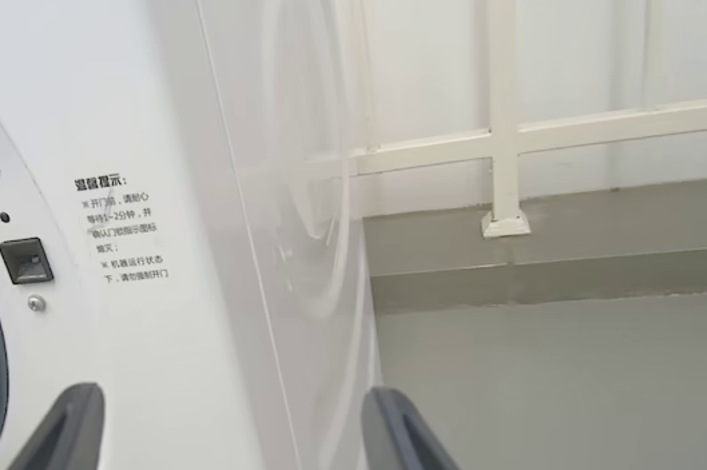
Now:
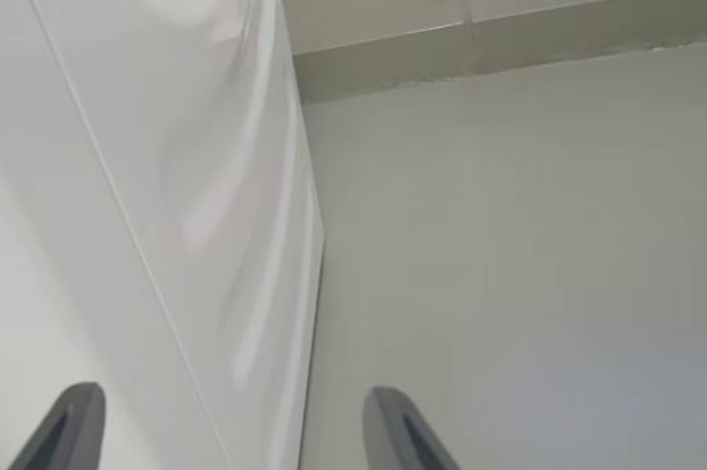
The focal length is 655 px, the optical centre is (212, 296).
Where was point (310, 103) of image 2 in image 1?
[381, 314]
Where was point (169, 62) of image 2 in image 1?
[315, 349]
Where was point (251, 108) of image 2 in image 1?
[350, 355]
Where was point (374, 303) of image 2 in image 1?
out of view
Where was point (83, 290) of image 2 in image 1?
out of view
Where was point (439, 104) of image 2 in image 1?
[487, 326]
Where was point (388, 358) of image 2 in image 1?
out of view
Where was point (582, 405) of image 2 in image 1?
out of view
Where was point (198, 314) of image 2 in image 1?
out of view
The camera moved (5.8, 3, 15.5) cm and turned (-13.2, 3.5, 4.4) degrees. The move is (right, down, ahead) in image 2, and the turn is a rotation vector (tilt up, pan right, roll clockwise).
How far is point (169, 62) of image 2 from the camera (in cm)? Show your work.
Same point in image 1: (315, 349)
Lens distortion: small
Corrected for the turn = (315, 349) rotated by (13.2, -3.5, -4.4) degrees = (273, 191)
Shift in y = 191 − 62 = 129 px
Pixels from centre = 191 − 296 = -105 px
Depth = (focal length × move down − pixels from centre × move ahead) ÷ shift = (655 × 3 − (-105) × 15.5) ÷ 129 = (1965 − (-1627.5)) ÷ 129 = 3592.5 ÷ 129 = 27.8 cm
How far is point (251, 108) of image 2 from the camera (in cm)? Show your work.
Same point in image 1: (350, 355)
Lens distortion: small
Corrected for the turn = (350, 355) rotated by (13.2, -3.5, -4.4) degrees = (308, 194)
Shift in y = 194 − 108 = 86 px
Pixels from centre = 194 − 296 = -102 px
Depth = (focal length × move down − pixels from centre × move ahead) ÷ shift = (655 × 3 − (-102) × 15.5) ÷ 86 = (1965 − (-1581)) ÷ 86 = 3546 ÷ 86 = 41.2 cm
